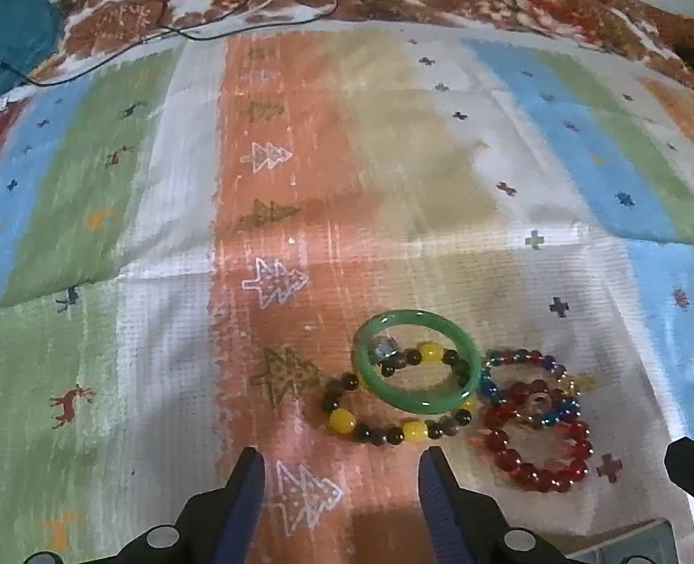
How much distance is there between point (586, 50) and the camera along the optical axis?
0.589m

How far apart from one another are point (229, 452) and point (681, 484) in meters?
0.211

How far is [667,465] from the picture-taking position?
10.9 centimetres

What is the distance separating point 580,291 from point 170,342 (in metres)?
0.285

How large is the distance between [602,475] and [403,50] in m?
0.496

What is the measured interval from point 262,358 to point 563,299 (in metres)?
0.210

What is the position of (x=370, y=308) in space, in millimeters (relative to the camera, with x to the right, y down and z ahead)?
(15, 16, 268)

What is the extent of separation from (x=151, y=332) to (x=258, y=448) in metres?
0.102

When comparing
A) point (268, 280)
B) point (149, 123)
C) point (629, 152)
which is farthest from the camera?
point (629, 152)

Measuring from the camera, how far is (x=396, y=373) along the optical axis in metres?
0.244

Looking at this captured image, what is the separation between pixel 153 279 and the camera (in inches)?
10.44

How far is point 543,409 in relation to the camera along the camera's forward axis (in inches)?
9.07

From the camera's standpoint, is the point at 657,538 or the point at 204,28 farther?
the point at 204,28

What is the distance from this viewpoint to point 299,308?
26.4 cm

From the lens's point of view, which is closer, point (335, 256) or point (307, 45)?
point (335, 256)

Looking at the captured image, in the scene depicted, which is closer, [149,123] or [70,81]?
[149,123]

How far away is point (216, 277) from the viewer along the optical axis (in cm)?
27.1

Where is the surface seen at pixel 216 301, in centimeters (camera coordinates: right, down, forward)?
(-8.3, 1.1, 26.1)

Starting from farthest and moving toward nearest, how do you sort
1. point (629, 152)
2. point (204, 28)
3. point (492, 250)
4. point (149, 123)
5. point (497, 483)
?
1. point (204, 28)
2. point (629, 152)
3. point (149, 123)
4. point (492, 250)
5. point (497, 483)

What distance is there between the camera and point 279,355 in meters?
0.244

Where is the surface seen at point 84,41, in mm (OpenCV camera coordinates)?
(-423, -426, 528)

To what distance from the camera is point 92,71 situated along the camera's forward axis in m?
0.469

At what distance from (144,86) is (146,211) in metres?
0.224
